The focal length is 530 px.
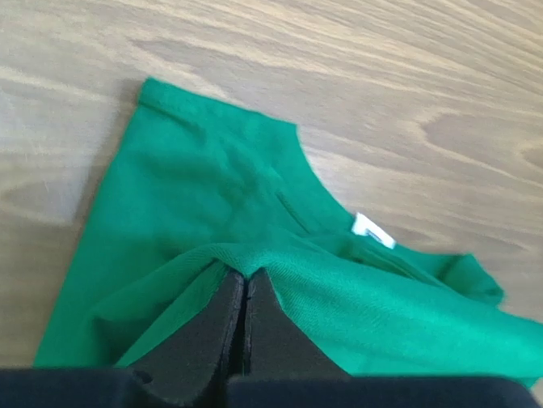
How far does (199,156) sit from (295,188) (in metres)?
0.06

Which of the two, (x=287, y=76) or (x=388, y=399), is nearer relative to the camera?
(x=388, y=399)

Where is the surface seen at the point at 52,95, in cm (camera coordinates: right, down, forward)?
(-9.4, -4.6, 22.5)

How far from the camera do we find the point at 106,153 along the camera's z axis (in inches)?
9.36

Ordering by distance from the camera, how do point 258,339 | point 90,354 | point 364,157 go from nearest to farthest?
point 258,339 → point 90,354 → point 364,157

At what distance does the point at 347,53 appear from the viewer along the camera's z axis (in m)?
0.31

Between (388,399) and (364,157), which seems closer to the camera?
(388,399)

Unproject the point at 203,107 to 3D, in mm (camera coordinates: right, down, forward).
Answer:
(-33, -47, 259)

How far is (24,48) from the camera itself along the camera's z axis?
0.22 m

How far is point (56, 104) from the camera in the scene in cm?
22.6

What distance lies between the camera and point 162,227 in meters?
0.25

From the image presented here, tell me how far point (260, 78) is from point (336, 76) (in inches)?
2.02

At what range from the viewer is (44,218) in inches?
8.83

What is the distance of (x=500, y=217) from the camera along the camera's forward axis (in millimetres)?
388

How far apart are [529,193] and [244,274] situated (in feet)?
1.12

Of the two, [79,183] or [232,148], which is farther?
[232,148]

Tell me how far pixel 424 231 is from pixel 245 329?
267 mm

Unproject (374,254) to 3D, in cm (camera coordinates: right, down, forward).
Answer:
(6.0, 2.9, 30.3)

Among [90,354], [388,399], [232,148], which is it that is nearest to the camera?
[388,399]

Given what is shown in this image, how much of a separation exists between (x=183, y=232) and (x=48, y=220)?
61 millimetres

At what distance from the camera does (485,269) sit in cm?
38.1

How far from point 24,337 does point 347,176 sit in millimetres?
189

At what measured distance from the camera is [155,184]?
24.7 centimetres
